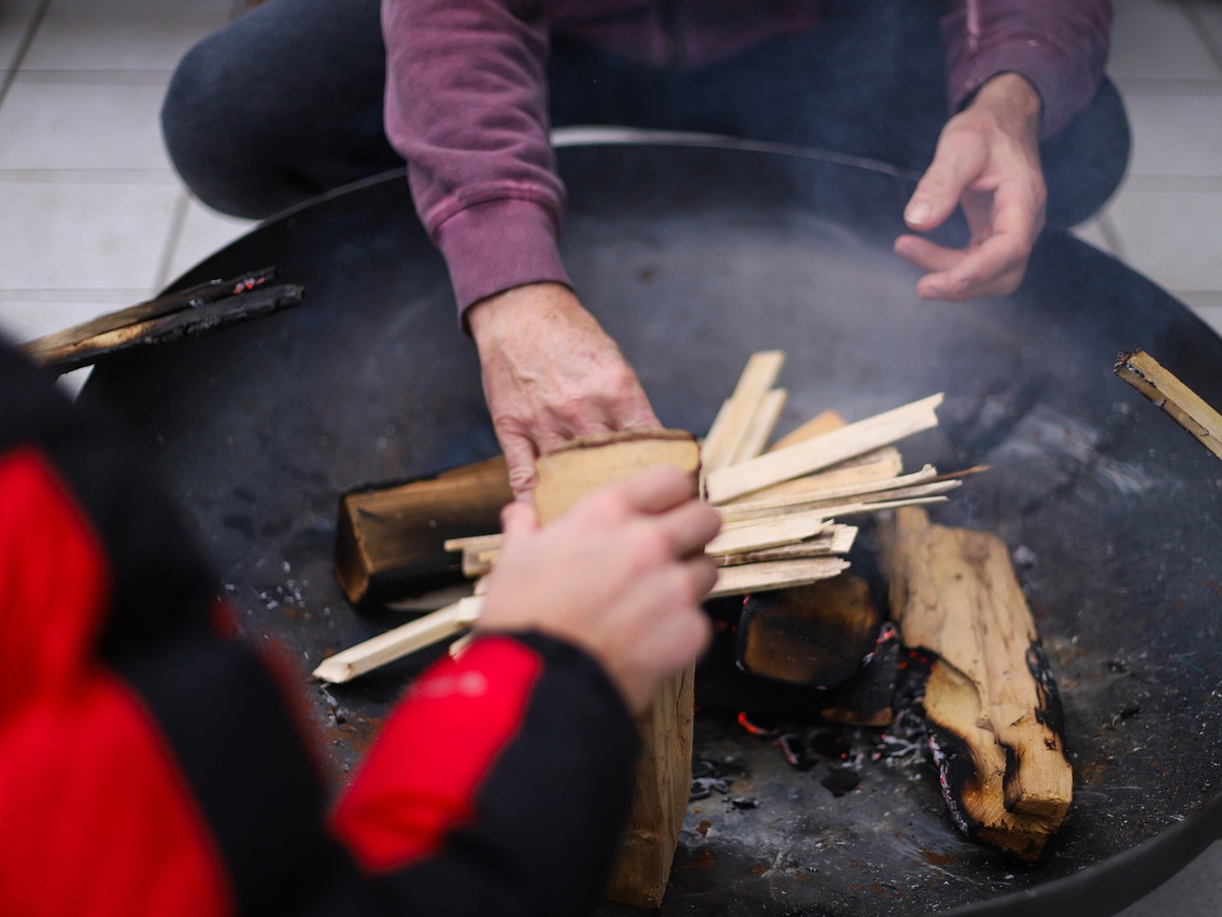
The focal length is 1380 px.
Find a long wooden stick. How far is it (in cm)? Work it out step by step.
Pixel: (821, 451)
Endpoints: (706, 490), (942, 398)
Size in pixels = √((942 − 706)² + (490 − 398)²) = 253 px
Real size ≈ 14.9 cm
Distance = focal length × real size ÷ size in pixels = 1380 × 14.9 ÷ 253 = 81.3 cm
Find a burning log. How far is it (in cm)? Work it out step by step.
Pixel: (982, 682)
Endpoints: (922, 511), (1032, 859)
Size in pixels = √((1032 − 922)² + (859 − 511)²) = 365 px
Real size ≈ 20.4 cm
Distance = focal length × real size ÷ size in pixels = 1380 × 20.4 ÷ 365 = 77.1 cm
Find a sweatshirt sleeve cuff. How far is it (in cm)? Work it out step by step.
Pixel: (1035, 73)
Endpoints: (961, 68), (1091, 98)
Size in pixels = √((1091 − 961)² + (98 − 68)²) = 133 px
Real size ≈ 8.7 cm
Distance = focal length × real size ÷ size in pixels = 1380 × 8.7 ÷ 133 = 90.3 cm
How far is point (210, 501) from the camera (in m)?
0.829
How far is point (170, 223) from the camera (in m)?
1.352
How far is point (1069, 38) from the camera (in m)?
0.903
